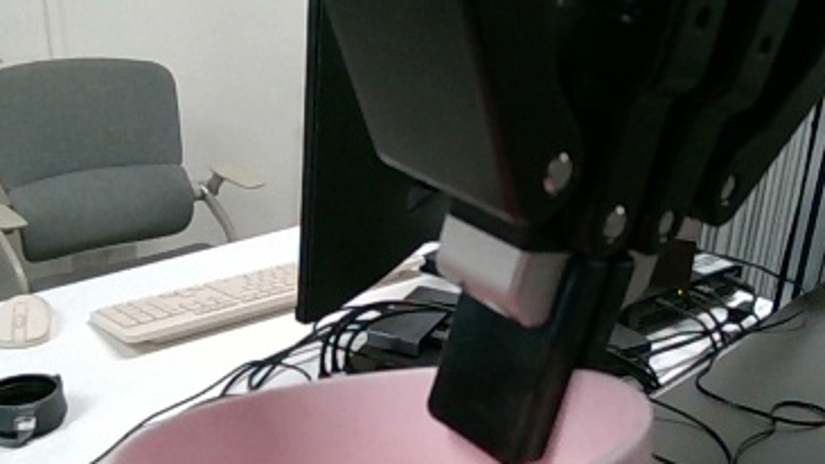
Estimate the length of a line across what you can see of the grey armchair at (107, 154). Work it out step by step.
Real span: about 43.2 cm
Edges: (83, 59), (130, 242)
Apparent span = sqrt((130 - 83)^2 + (242 - 59)^2) = 189 px
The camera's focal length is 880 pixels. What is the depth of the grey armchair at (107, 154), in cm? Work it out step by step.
Depth = focal length * real span / apparent span = 880 * 43.2 / 189 = 201.1 cm
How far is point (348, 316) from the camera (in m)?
1.000
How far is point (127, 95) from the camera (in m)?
2.075
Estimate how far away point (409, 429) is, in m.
0.144
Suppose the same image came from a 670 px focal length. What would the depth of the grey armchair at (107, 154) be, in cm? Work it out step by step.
Depth = focal length * real span / apparent span = 670 * 43.2 / 189 = 153.1 cm
